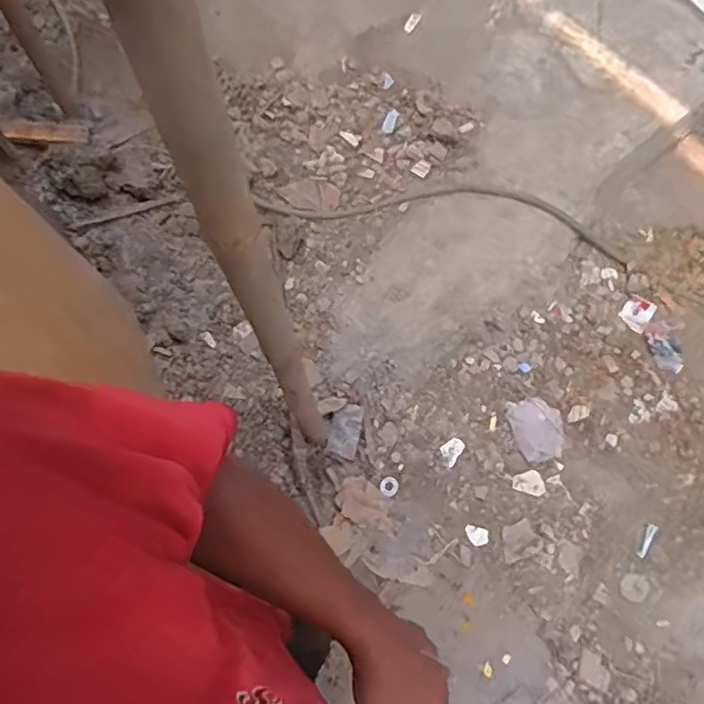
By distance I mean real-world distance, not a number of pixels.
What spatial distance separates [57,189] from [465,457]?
53.90 inches

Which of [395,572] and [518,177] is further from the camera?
[518,177]

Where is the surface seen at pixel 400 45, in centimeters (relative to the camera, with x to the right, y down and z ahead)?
(17.1, -108.3, 211.9)

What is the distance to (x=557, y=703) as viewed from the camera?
144.2cm

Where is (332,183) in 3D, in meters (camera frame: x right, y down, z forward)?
(-0.061, -0.528, 1.881)

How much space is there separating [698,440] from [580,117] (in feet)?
3.427

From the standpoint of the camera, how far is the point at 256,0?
213.8 cm

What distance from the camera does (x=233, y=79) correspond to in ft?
6.667

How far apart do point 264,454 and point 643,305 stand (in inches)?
46.96

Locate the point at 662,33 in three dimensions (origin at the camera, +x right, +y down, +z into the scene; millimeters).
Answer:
(984, -1009, 1901)

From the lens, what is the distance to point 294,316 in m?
1.683

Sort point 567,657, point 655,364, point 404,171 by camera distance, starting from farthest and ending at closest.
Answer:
point 404,171 → point 655,364 → point 567,657

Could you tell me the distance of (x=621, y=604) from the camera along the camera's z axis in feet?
4.986

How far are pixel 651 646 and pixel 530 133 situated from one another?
59.60 inches

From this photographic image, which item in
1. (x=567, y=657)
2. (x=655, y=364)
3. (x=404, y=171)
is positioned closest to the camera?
(x=567, y=657)

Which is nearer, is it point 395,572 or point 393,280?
point 395,572

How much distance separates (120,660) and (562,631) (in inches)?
60.24

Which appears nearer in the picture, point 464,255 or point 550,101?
point 464,255

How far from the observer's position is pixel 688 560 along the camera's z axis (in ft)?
5.034

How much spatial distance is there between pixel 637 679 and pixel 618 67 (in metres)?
1.777

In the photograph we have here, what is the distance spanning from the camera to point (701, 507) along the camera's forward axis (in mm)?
1582

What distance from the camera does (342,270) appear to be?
175.3 cm

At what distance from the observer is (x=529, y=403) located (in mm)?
1691
